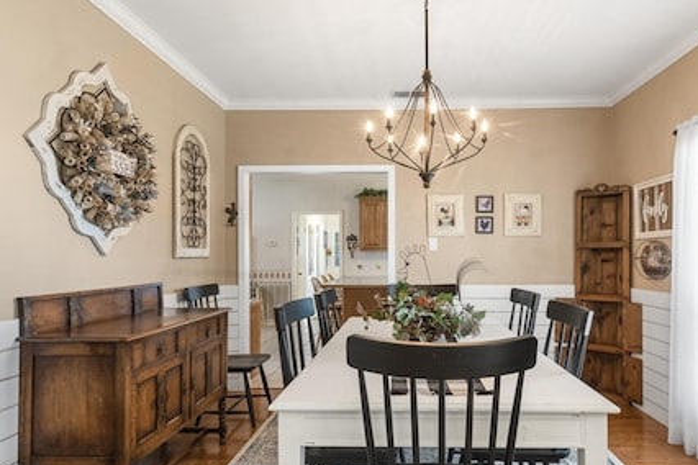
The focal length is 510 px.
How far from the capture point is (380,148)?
4.85 m

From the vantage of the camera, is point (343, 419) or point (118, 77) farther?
point (118, 77)

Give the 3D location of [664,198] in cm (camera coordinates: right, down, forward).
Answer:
(234, -25, 361)

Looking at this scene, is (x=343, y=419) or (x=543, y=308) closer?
(x=343, y=419)

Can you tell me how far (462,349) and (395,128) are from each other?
375 cm

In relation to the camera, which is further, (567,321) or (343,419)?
(567,321)

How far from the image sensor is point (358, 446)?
158 centimetres

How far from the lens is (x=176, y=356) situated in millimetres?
2720

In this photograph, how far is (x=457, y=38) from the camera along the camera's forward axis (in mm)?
3440

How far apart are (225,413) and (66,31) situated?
2418 millimetres

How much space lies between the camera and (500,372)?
1.33 metres

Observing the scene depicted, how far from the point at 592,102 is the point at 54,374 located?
4.63m

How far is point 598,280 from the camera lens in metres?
4.52

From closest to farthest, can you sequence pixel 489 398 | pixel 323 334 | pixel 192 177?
pixel 489 398 < pixel 323 334 < pixel 192 177

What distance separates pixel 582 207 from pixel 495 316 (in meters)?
1.29

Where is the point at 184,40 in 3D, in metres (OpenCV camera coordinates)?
(-1.09, -1.29, 3.68)

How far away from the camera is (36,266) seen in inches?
98.9

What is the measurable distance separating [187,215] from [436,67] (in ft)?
7.32

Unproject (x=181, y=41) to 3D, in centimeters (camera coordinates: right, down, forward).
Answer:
(-113, -129, 370)

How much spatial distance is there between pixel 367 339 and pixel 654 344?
3.29 metres

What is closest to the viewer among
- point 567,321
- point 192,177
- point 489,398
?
point 489,398

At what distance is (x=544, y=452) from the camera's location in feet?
6.11

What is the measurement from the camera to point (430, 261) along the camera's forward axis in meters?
4.81
